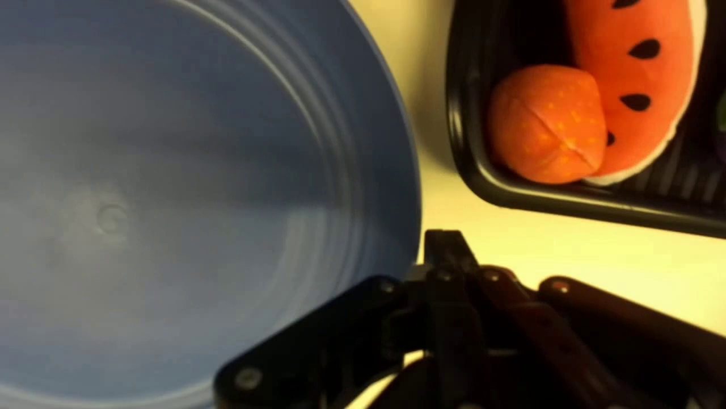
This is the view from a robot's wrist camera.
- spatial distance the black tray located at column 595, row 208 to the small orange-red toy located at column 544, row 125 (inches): 2.8
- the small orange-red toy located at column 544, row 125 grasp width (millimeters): 48
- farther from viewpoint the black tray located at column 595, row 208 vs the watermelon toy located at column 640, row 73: black tray
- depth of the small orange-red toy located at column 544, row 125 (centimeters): 16.2
